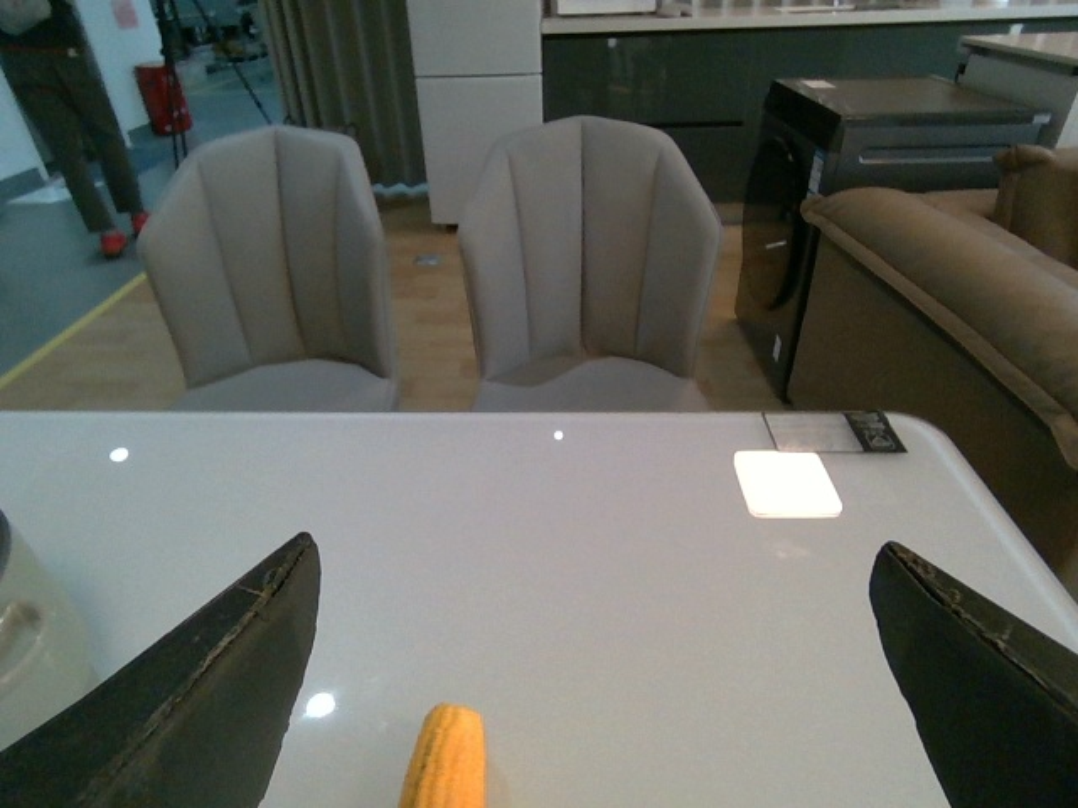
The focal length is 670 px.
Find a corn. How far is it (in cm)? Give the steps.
Pixel: (445, 758)
Endpoints: (411, 755), (485, 755)
Apparent size = 485 - 411 = 74 px
Physical size: about 4.2 cm
Depth = focal length * physical size / apparent size = 670 * 4.2 / 74 = 38.0 cm
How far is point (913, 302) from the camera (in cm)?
127.7
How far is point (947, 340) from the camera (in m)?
1.226
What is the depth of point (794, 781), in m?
0.418
